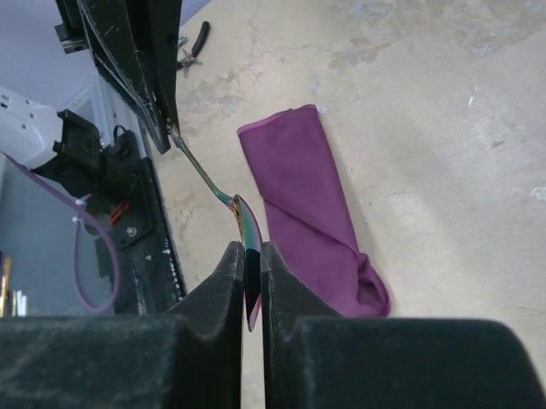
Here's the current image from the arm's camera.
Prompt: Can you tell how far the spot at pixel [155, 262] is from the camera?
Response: 0.496 m

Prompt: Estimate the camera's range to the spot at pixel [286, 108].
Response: 0.479 m

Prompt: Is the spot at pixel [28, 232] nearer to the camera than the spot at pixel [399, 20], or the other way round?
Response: the spot at pixel [399, 20]

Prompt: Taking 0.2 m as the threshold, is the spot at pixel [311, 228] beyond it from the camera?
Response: yes

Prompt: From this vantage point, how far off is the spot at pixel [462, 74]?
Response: 0.386 m

